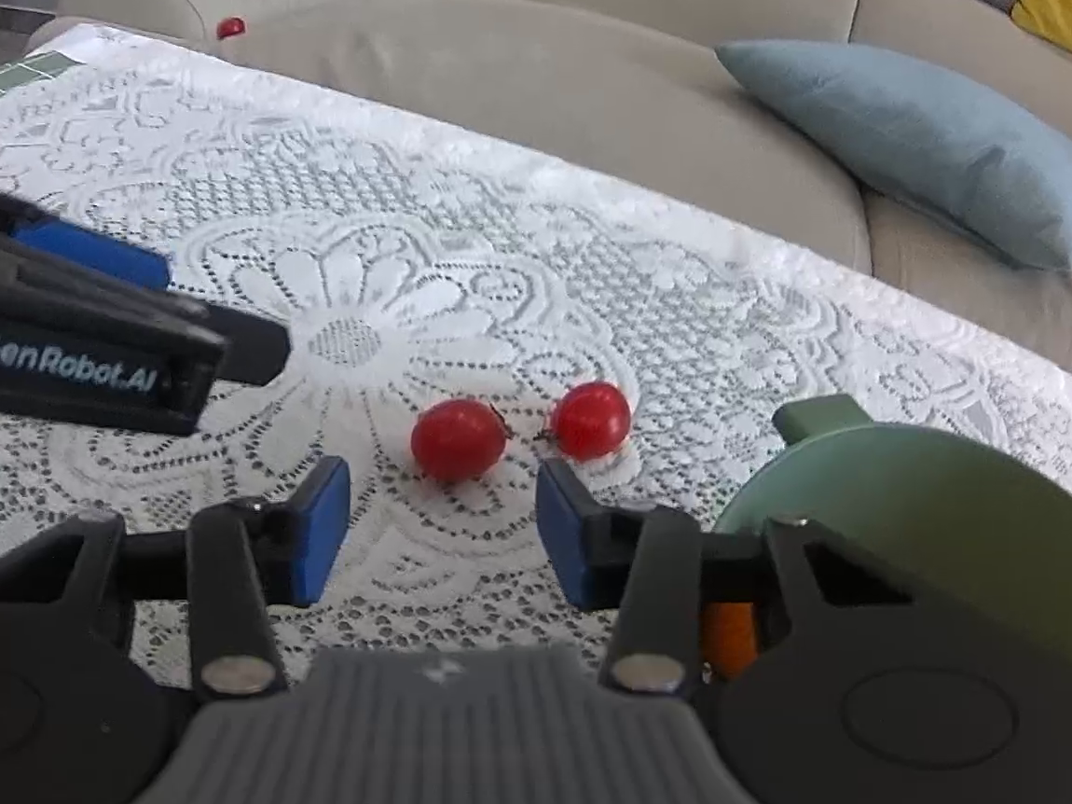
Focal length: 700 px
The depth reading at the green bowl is eighteen centimetres.
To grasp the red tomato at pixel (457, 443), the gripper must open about three centimetres.
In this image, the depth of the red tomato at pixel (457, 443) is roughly twenty-four centimetres.
